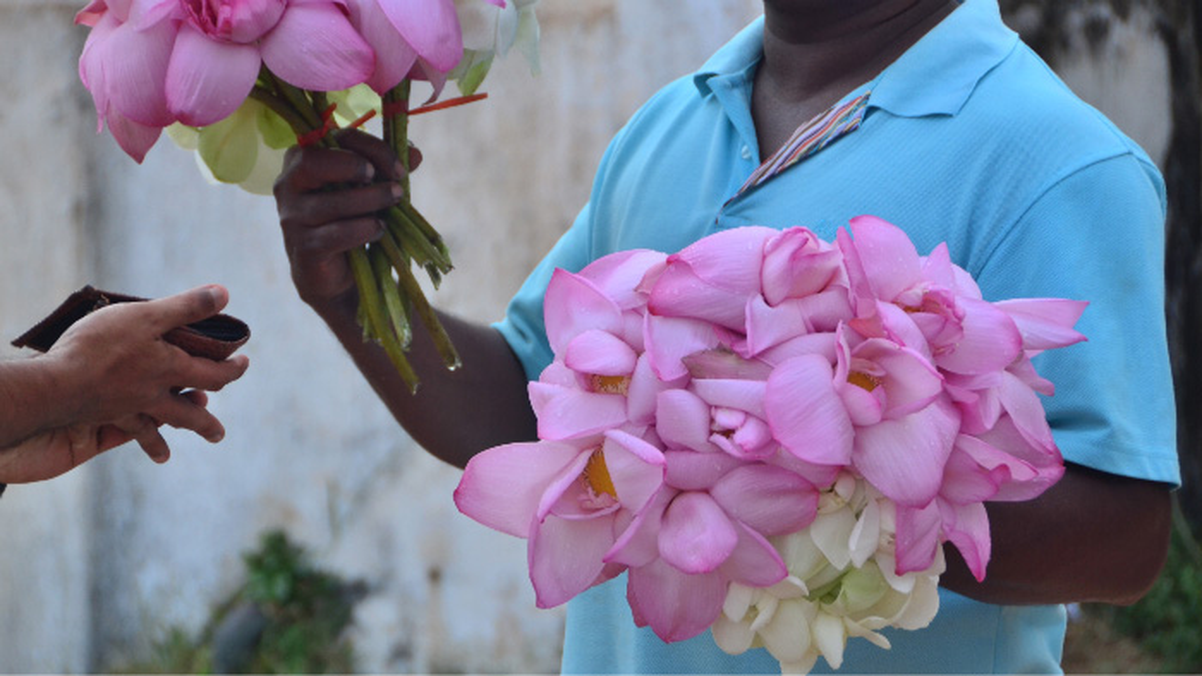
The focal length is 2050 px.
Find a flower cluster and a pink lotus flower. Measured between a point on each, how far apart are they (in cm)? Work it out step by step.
Flower cluster: at (775, 433), depth ≈ 118.2 cm
Pink lotus flower: at (564, 503), depth ≈ 123.5 cm
Difference in the image plane ≈ 13.1 cm
Depth difference = 123.5 - 118.2 = 5.3 cm
Total distance = sqrt(difference in the image plane^2 + depth difference^2) = sqrt(13.1^2 + 5.3^2) = 14.1 cm
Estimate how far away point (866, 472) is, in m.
1.198
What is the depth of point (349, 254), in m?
1.669
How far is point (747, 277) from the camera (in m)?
1.227
